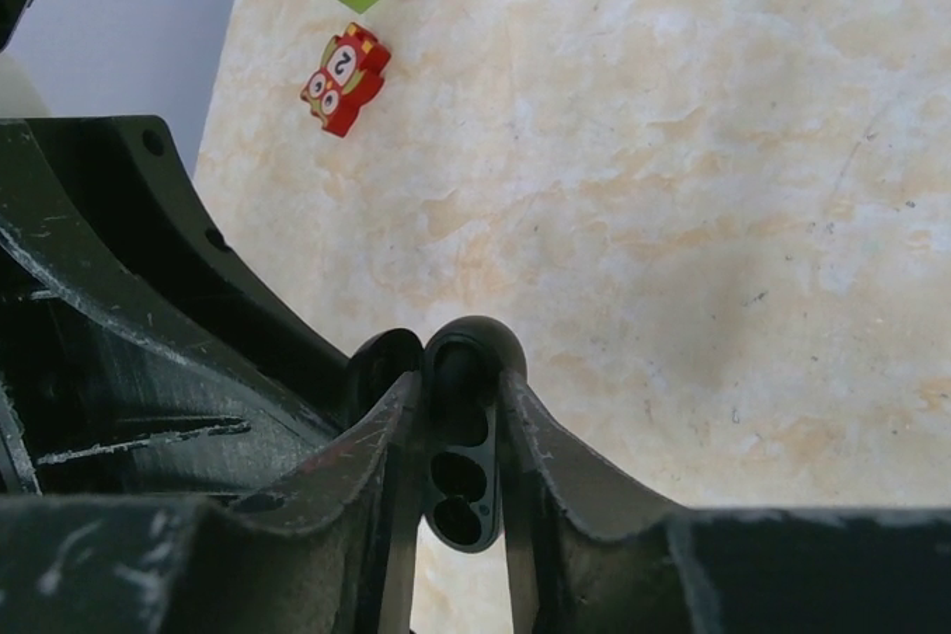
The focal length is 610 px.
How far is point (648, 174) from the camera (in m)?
0.30
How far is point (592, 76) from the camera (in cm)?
32.5
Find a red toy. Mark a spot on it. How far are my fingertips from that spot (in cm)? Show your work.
Where the fingertips would meet: at (462, 385), depth ≈ 14.9 cm
Red toy: at (344, 86), depth ≈ 42.3 cm
Ahead = object depth - fingertip depth = 42.3 - 14.9 = 27.4 cm
Right of the fingertips ≈ -9.0 cm
Down from the fingertips ≈ -17.1 cm
Distance = √(ahead² + right² + down²) = √(27.4² + (-9.0)² + (-17.1)²) = 33.5 cm
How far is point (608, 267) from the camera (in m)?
0.31
